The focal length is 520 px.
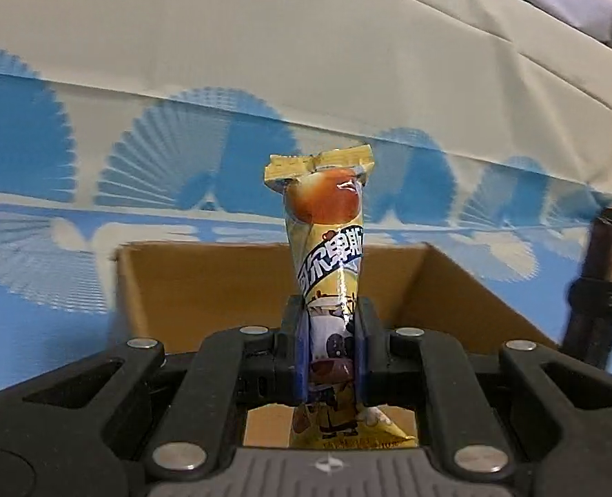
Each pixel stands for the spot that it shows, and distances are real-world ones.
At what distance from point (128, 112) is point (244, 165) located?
0.527 ft

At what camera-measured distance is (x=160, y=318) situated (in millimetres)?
371

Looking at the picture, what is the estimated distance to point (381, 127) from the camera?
2.329 feet

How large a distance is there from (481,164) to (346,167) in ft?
2.456

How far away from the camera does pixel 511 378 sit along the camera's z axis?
0.286ft

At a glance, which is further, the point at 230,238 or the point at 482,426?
the point at 230,238

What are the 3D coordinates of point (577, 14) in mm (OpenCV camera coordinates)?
(587, -493, 909)

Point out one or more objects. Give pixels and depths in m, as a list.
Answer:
- open cardboard box (209, 275): 0.368 m
- yellow snack packet (327, 234): 0.151 m

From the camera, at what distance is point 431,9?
69.1cm

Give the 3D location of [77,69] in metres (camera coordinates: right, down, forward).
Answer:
(-0.245, -0.182, 0.481)

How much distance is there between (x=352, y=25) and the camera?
24.91 inches

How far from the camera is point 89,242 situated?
1.723 feet

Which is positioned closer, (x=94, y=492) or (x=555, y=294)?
(x=94, y=492)

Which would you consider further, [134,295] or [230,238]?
[230,238]

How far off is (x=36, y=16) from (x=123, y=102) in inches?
5.45

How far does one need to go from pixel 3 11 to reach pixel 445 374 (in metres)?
0.537

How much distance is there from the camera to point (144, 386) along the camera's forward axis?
85 mm

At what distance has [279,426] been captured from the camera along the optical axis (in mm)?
350
